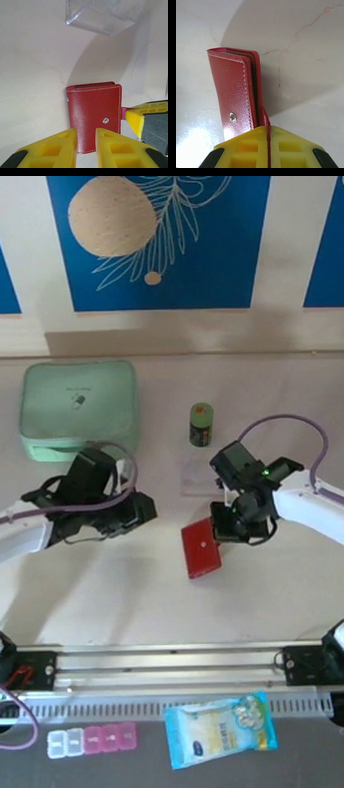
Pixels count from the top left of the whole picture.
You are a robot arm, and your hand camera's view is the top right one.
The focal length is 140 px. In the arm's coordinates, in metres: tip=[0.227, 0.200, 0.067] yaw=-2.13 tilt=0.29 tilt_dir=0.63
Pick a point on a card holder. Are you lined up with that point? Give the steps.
Card holder: at (237, 92)
Where the gripper would land: (282, 99)
Offset right in the picture ~ -0.024 m
Offset up in the picture ~ 0.025 m
Picture right, in the arm's axes = (cos(yaw), sin(yaw)) = (cos(-2.13), sin(-2.13)) = (-0.531, -0.848)
Picture up, in the arm's axes = (-sin(yaw), cos(yaw)) = (0.848, -0.531)
Move = offset right * picture right + offset up * picture up = -0.024 * (-0.531, -0.848) + 0.025 * (0.848, -0.531) = (0.034, 0.007) m
New position = tip + move = (0.227, 0.200) + (0.034, 0.007) = (0.261, 0.207) m
Length of the move = sqrt(0.034**2 + 0.007**2) = 0.035 m
Lined up (within 0.02 m)? 0.035 >= 0.02, so no
